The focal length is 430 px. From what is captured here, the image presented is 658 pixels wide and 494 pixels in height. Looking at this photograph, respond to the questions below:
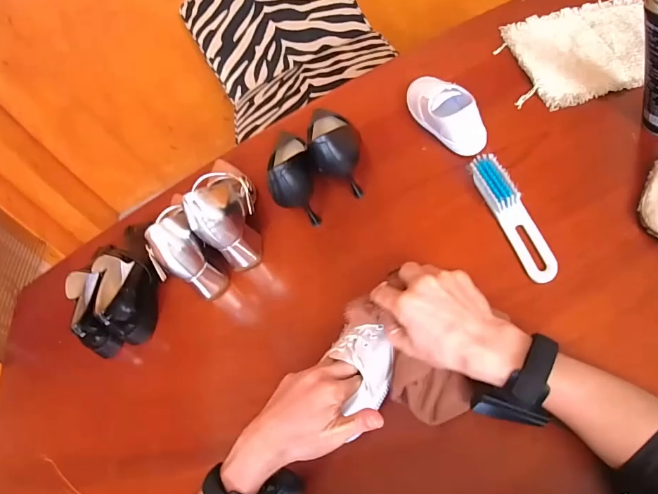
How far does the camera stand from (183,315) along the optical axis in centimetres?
66.0

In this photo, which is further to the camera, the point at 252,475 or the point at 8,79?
the point at 8,79

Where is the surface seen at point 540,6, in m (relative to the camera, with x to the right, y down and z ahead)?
(0.396, -0.414, 0.617)

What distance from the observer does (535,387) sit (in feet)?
0.900

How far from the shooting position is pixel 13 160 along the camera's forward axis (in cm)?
154.1

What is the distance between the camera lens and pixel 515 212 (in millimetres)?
456

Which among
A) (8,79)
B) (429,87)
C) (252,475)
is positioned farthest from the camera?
(8,79)

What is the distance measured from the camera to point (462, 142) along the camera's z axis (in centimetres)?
52.7

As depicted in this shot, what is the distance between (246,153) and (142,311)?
324mm

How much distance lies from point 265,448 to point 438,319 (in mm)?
174

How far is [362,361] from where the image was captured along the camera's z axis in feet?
1.256

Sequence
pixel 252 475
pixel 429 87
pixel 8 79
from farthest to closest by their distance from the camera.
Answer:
pixel 8 79 → pixel 429 87 → pixel 252 475

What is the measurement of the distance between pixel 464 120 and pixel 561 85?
17.4 centimetres

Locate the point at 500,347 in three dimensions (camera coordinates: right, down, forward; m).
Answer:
(0.131, 0.076, 0.302)

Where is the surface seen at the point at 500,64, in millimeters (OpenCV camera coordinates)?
(278, -277, 596)

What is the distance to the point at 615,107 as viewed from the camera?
1.524 ft

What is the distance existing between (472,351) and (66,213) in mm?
2085

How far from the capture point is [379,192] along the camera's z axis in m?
0.573

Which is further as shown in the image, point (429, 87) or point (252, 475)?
point (429, 87)

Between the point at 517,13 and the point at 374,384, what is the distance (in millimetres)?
661

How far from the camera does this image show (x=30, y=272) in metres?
1.720

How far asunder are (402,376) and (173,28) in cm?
166.3

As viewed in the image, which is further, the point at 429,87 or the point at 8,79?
the point at 8,79
